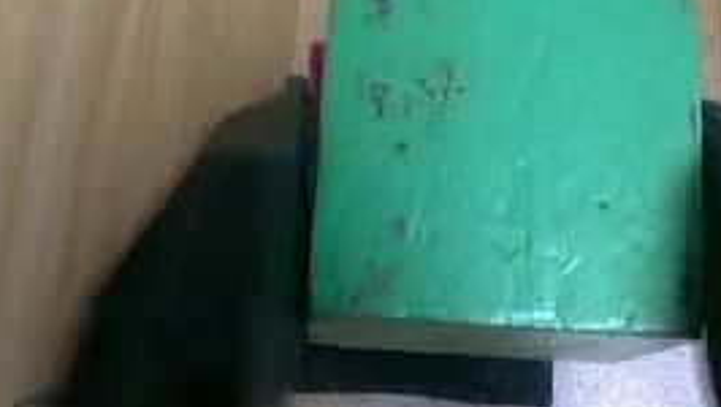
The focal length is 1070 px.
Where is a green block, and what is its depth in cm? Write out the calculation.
Position in the image: (513, 99)
Opposite edges: (321, 146), (698, 159)
Size in the image = sqrt((698 - 321)^2 + (159 - 146)^2) = 377 px
Physical size ≈ 3.7 cm
Depth = focal length * physical size / size in the image = 1070 * 3.7 / 377 = 10.5 cm
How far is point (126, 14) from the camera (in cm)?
19.2
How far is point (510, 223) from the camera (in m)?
0.101
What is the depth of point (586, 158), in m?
0.104
